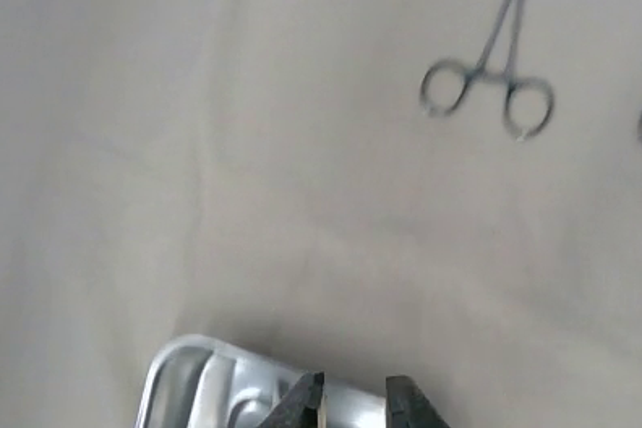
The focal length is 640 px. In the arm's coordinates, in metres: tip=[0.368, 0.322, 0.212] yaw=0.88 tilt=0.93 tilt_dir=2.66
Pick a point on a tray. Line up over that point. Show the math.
Tray: pixel (208, 389)
Where the gripper would land: (458, 347)
Gap right in the image ≈ -0.145 m
Gap up in the image ≈ -0.027 m
Image right, in the arm's axes = (cos(yaw), sin(yaw)) = (cos(0.88), sin(0.88)) = (0.637, 0.771)
Image up, in the arm's axes = (-sin(yaw), cos(yaw)) = (-0.771, 0.637)
Move = gap right · image right + gap up · image up = -0.145 · (0.637, 0.771) + (-0.027) · (-0.771, 0.637) = (-0.072, -0.129) m
Goal = tip + move = (0.368, 0.322) + (-0.072, -0.129) = (0.296, 0.193) m
Length of the move = √((-0.072)² + (-0.129)²) = 0.148 m
Lined up before the move (within 0.02 m)? 0.148 ≥ 0.02, so no
